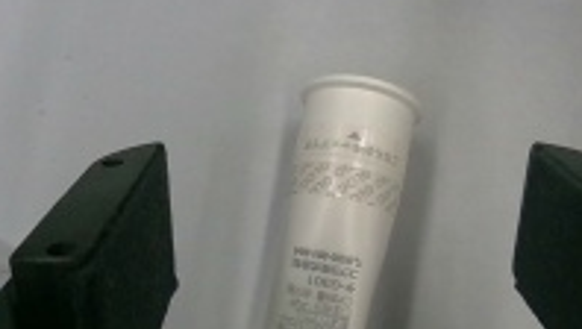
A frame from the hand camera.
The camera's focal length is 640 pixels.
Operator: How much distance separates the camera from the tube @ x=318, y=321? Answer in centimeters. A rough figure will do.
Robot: 12
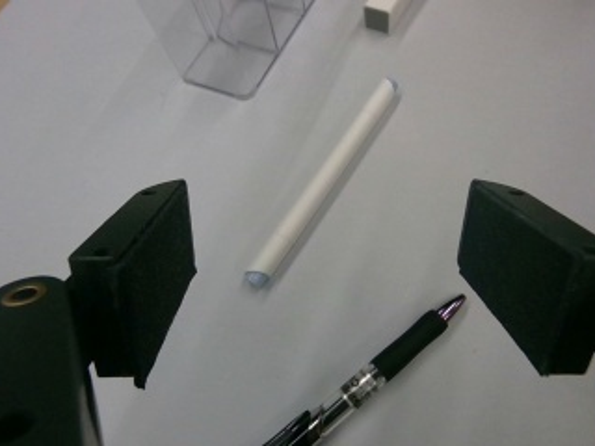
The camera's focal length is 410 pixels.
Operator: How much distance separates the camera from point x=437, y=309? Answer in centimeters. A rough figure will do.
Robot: 20
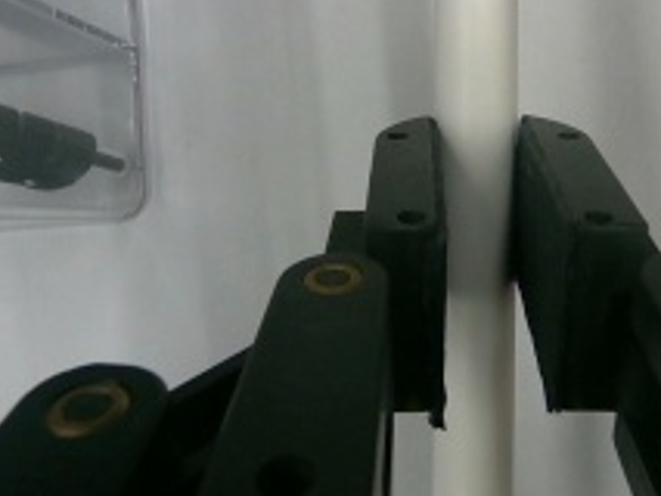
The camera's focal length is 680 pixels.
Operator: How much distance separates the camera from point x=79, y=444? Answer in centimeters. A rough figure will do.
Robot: 6
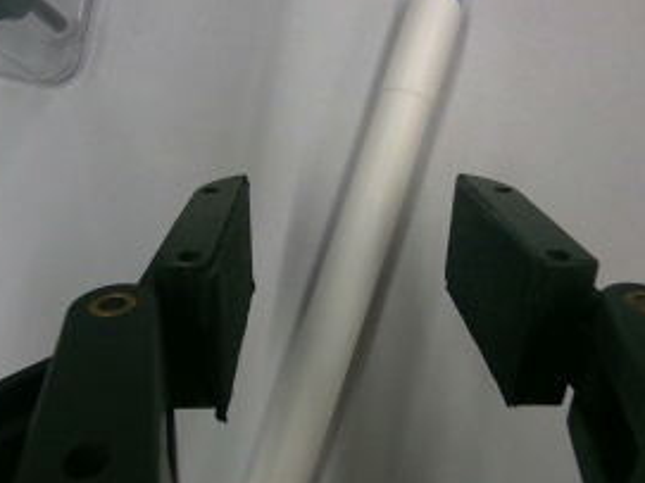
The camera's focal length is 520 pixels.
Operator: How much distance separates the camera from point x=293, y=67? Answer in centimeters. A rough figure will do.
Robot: 13
